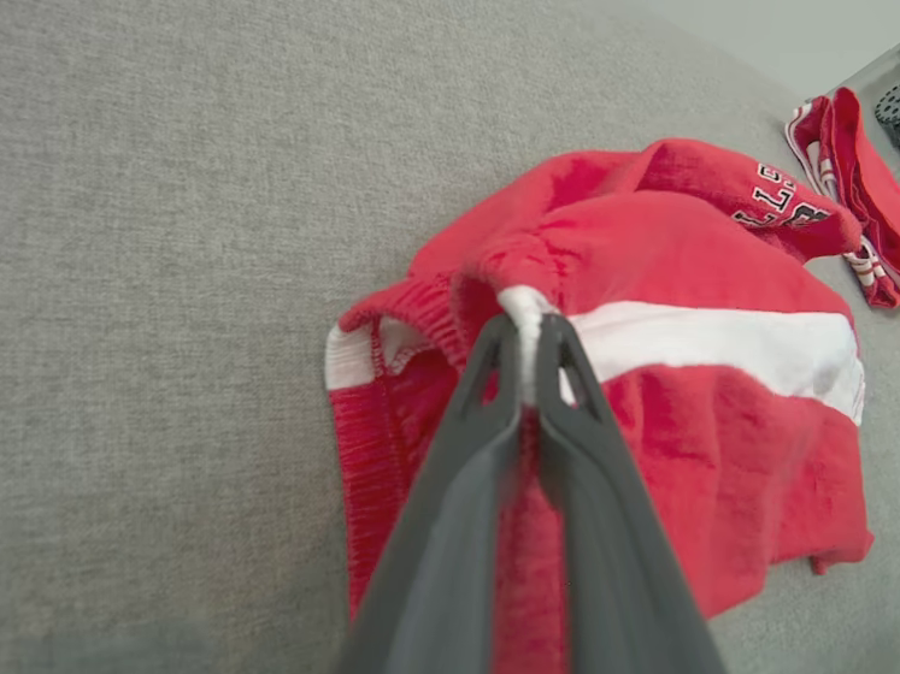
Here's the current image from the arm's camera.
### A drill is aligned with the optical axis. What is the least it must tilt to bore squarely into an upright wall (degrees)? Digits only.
54

